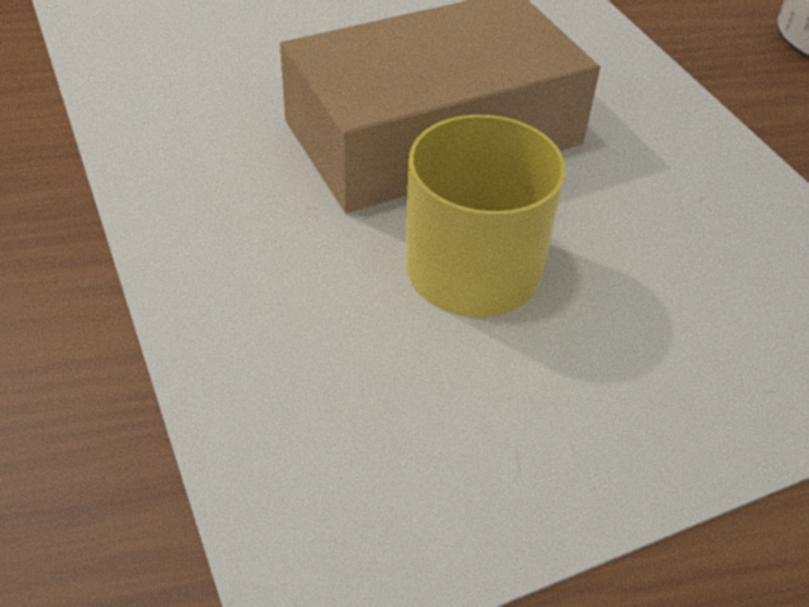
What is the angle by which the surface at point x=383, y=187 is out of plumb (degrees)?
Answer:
0
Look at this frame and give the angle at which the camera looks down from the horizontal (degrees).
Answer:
47
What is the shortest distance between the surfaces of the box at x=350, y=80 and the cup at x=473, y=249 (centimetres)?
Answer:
2.0
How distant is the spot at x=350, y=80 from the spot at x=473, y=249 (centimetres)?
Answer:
9.8
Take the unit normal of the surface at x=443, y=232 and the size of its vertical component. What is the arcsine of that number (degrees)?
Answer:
0
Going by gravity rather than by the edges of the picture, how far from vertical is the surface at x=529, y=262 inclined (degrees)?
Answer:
1
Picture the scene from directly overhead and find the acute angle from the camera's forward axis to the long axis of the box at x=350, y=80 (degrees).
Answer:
62
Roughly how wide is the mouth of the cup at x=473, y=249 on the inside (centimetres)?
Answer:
5.1
